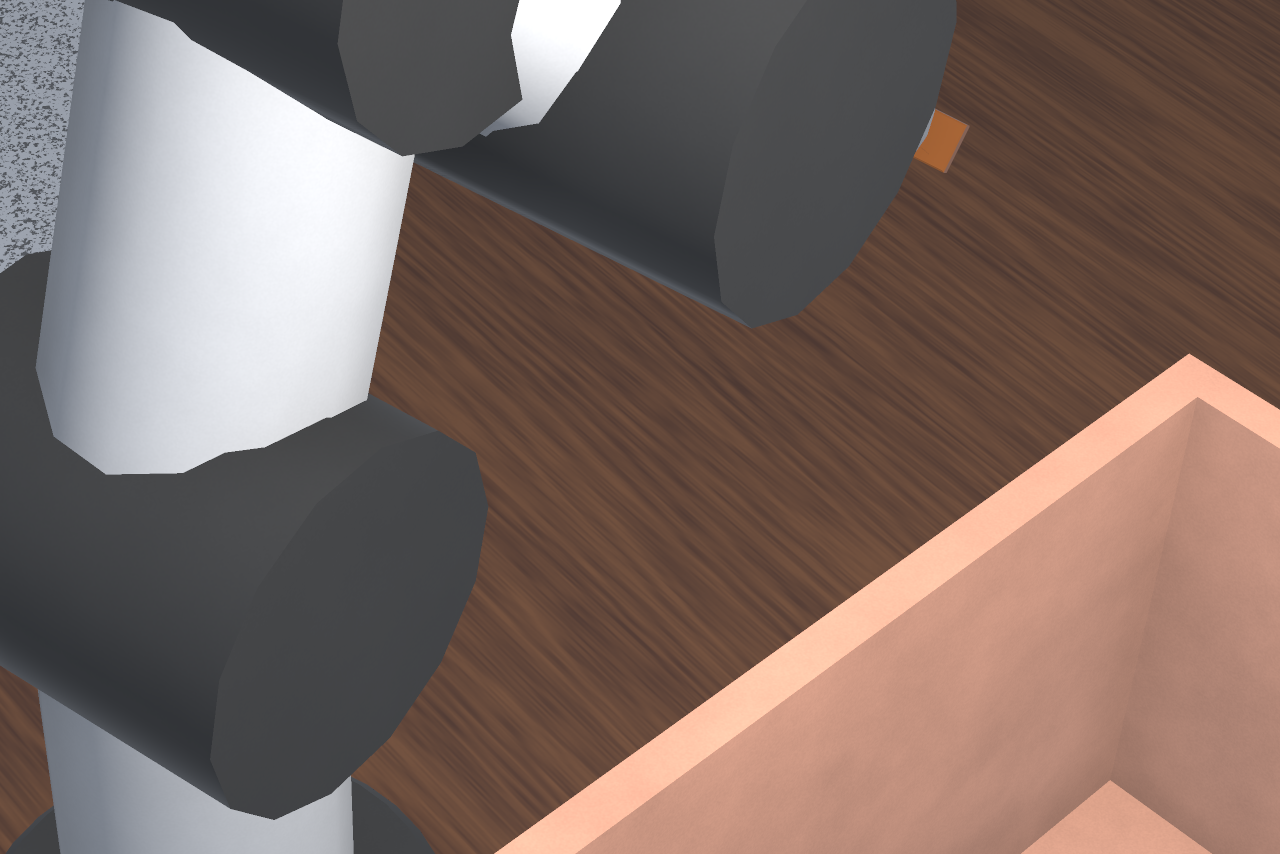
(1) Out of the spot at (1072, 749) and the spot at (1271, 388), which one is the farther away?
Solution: The spot at (1271, 388) is more distant.
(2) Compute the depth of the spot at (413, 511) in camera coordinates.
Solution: I'd estimate 29.0 inches.
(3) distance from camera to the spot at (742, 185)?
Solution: It's about 27.0 inches away.
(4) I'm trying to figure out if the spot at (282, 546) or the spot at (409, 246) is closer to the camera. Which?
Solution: It's the spot at (282, 546).
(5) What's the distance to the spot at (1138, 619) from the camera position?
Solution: It's about 35.9 inches away.
